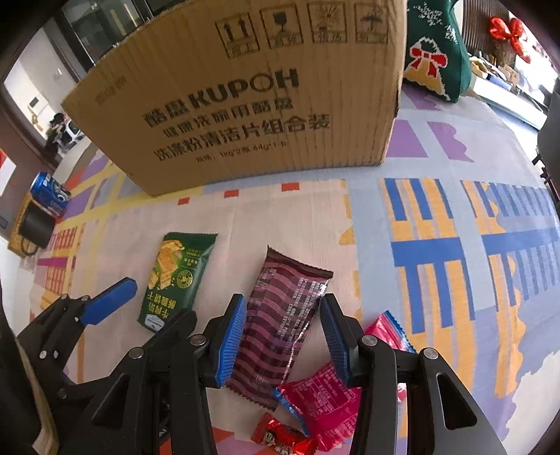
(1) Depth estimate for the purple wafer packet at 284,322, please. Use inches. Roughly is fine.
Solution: Looks like 5 in.
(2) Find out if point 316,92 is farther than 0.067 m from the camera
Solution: Yes
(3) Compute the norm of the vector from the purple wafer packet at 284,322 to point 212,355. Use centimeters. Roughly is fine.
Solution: It's about 6 cm.
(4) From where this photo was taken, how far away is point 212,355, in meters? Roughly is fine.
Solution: Roughly 0.07 m from the viewpoint.
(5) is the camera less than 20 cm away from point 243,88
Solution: Yes
